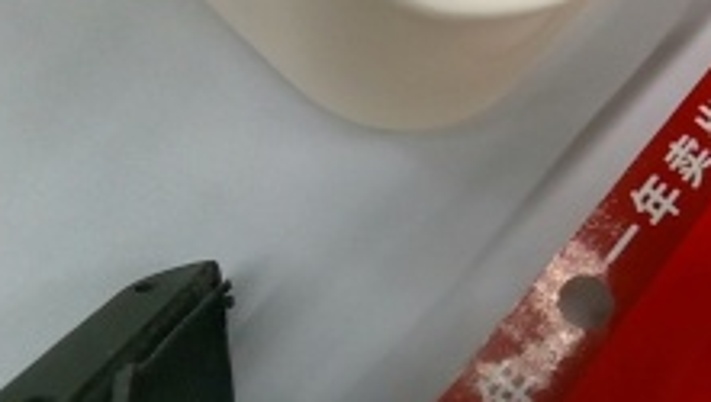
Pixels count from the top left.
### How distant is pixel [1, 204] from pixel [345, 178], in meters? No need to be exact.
0.05 metres.

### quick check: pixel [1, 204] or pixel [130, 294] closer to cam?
Pixel [130, 294].

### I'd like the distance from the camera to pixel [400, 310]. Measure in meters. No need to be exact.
0.11 metres.

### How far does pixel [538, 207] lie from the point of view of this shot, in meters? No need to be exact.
0.11 metres.

